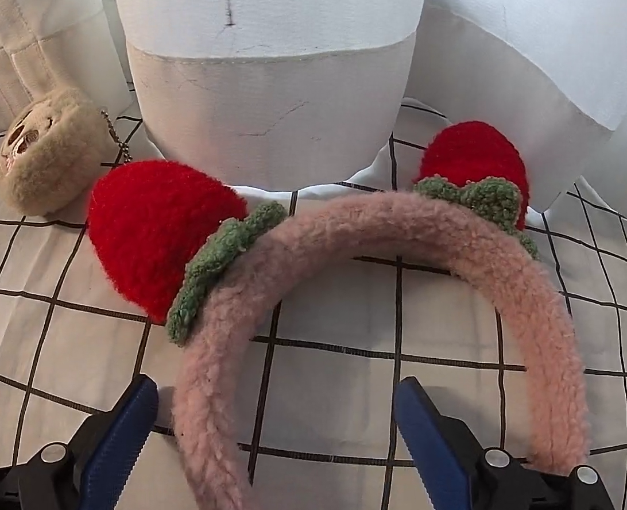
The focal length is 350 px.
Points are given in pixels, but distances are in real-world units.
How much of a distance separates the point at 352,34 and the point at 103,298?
135 mm

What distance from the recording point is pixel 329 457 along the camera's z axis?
104 mm

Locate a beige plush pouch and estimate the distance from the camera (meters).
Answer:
(49, 158), 0.113 meters

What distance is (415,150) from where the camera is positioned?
0.608ft

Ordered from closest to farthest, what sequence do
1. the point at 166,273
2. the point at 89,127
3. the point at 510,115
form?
the point at 166,273, the point at 89,127, the point at 510,115

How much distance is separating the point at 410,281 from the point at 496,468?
0.087 meters

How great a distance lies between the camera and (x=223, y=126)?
0.123m

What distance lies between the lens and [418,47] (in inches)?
7.04

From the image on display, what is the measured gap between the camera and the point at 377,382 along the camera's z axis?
120mm

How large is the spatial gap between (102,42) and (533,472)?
0.804 ft

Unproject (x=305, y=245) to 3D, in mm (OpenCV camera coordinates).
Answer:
(-3, -3, 111)

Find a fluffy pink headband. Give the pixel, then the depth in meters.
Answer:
(388, 227), 0.121 meters

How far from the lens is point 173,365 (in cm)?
11.5

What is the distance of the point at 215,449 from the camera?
81mm

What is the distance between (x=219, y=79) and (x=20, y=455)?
0.159m

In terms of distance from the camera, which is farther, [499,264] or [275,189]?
[275,189]

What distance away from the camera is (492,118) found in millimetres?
168

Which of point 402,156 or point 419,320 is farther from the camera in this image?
point 402,156

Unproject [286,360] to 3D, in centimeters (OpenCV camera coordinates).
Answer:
(-0.9, 3.7, 12.0)
